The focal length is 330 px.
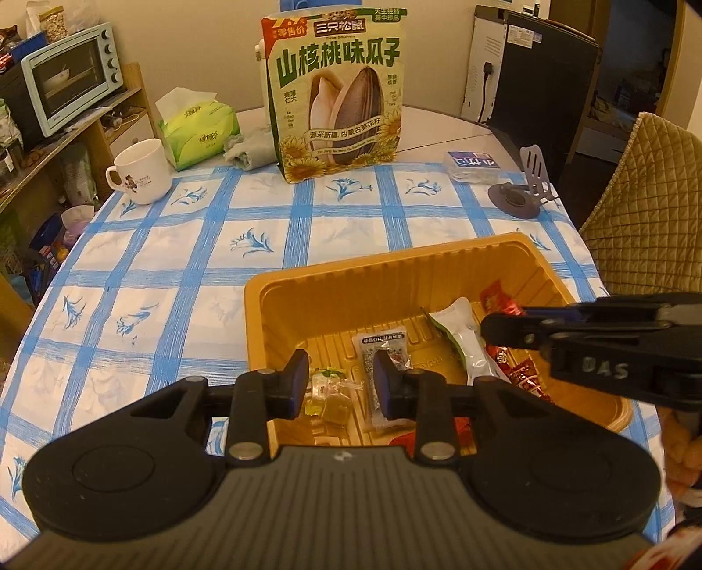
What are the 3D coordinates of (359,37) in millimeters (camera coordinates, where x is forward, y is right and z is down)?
(330, 21, -301)

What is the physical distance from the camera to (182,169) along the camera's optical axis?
1.677 feet

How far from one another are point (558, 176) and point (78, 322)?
1186 mm

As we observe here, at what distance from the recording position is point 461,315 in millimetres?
289

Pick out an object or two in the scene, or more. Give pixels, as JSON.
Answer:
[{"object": "small clear packet", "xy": [327, 395]}]

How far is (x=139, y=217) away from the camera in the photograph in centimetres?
42.8

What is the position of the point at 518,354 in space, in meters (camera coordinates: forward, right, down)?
(0.277, 0.170, 0.074)

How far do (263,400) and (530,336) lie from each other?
132mm

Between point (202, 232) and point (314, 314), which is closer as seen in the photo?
point (314, 314)

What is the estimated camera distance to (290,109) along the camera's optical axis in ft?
1.22

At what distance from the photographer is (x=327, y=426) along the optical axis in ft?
0.79

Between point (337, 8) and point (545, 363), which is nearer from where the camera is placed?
point (545, 363)

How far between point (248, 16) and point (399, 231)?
3.233ft

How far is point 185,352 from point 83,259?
0.26 metres

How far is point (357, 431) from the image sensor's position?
0.777 ft

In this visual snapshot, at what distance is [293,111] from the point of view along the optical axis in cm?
37.6

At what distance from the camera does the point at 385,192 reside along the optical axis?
1.467 ft

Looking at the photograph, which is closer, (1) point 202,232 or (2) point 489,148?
(1) point 202,232
